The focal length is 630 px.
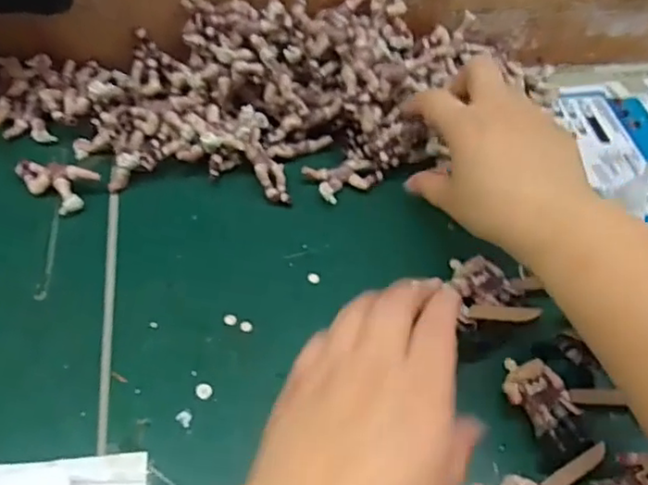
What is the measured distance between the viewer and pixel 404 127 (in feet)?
1.45

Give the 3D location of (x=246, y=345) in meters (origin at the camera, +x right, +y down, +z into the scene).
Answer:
(-0.046, 0.062, 0.375)

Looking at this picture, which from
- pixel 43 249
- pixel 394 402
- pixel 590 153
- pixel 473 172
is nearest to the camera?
pixel 394 402

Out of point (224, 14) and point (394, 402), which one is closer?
point (394, 402)

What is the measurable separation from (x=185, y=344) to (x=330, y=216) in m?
0.14

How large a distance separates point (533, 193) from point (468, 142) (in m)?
0.05

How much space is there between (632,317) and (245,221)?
0.25 meters

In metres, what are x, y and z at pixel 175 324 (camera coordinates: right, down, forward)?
(-0.089, 0.049, 0.378)

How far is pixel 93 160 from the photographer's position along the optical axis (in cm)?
45.5

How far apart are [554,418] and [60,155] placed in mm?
366

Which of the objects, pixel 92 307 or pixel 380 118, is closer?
pixel 92 307

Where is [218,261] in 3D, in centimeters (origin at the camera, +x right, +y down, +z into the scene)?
(-6.9, 1.2, 41.0)

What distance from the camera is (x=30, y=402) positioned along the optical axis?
0.34 m

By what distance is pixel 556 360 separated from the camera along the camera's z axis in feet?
1.29

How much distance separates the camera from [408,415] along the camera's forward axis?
0.788ft

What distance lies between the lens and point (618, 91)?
1.822 ft

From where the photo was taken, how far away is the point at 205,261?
410 millimetres

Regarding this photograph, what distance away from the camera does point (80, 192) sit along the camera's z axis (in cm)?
42.4

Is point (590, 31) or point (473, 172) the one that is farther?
point (590, 31)

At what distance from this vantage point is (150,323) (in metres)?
0.38

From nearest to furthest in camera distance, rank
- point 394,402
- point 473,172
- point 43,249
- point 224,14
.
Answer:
point 394,402 → point 473,172 → point 43,249 → point 224,14

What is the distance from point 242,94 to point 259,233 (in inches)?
4.32

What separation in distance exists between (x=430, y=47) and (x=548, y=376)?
27.2 centimetres
